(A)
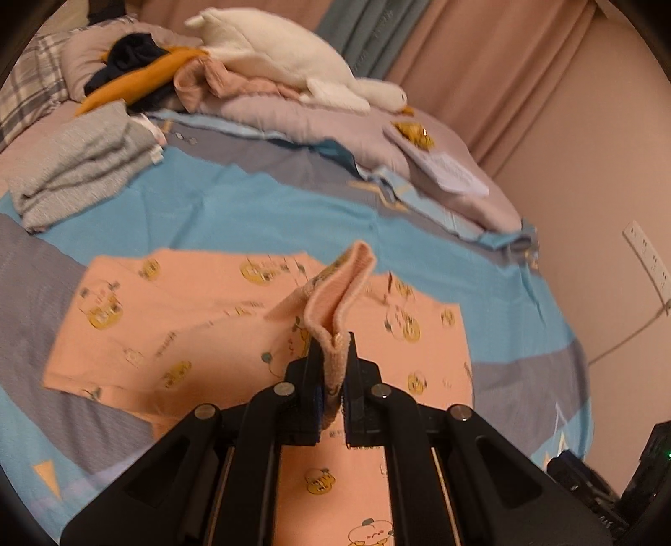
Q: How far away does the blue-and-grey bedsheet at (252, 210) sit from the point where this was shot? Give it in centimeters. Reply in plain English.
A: About 30.2 centimeters from the camera.
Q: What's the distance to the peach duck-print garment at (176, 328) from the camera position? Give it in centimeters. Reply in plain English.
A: Somewhere near 17.6 centimeters.
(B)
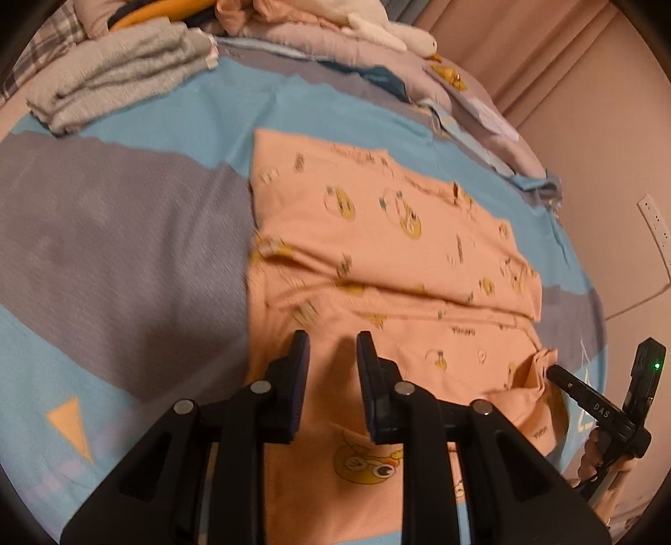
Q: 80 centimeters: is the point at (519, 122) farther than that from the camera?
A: yep
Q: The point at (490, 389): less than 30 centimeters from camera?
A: yep
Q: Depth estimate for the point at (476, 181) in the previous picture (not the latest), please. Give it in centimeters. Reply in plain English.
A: Estimated at 63.7 centimeters.
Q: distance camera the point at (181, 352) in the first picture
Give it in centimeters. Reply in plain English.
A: I'd say 15.9 centimeters.
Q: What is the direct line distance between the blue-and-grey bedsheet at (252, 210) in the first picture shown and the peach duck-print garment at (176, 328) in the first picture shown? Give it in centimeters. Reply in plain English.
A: Around 17.7 centimeters.
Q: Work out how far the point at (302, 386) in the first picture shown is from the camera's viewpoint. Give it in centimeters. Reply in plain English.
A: 7.8 centimeters.
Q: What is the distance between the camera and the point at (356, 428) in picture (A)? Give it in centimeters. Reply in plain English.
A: Approximately 6.3 centimeters.
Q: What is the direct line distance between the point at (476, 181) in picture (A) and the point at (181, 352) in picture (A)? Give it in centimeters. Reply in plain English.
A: roughly 78.2 centimeters
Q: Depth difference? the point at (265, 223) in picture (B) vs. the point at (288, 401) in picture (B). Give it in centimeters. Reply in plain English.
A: It's 7.2 centimeters deeper.
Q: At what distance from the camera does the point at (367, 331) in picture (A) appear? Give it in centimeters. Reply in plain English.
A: I'd say 25.9 centimeters.
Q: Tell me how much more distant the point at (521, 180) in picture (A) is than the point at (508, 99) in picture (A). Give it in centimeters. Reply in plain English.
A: Something like 21.4 centimeters.
